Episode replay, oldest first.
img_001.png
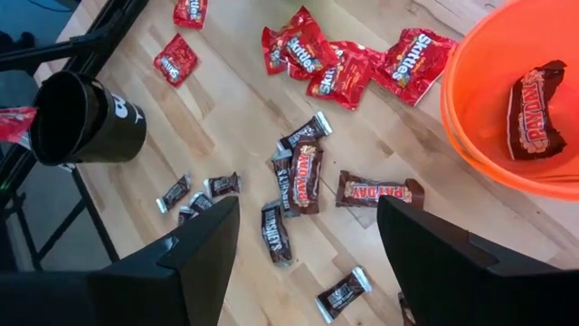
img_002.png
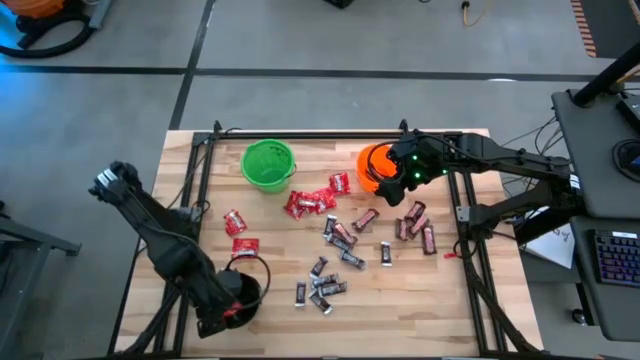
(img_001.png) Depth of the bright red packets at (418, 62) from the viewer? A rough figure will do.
I'd estimate 328 mm.

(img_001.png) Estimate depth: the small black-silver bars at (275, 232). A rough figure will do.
The camera is 375 mm from the small black-silver bars at (275, 232).

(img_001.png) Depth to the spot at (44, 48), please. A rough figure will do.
Somewhere near 514 mm.

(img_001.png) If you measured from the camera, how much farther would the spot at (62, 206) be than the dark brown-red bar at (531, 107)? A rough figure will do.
1729 mm more distance.

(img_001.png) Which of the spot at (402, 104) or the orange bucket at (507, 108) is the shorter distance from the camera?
The orange bucket at (507, 108) is in front.

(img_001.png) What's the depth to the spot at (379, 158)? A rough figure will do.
I'd estimate 347 mm.

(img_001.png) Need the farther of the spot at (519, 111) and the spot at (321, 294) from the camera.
It's the spot at (321, 294).

